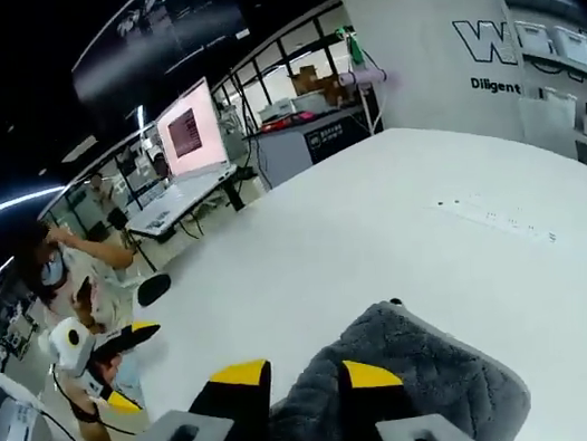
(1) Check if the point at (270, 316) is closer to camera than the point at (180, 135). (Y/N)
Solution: Y
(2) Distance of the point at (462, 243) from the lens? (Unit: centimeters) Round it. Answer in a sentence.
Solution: From the lens, the point at (462, 243) is about 26 cm away.
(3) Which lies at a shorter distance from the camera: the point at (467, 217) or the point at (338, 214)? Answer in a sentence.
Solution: Comparing the point at (467, 217) with the point at (338, 214), the nearer to the camera is the point at (467, 217).
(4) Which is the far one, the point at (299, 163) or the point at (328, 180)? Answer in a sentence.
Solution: Of the point at (299, 163) and the point at (328, 180), the more remote from the camera is the point at (299, 163).
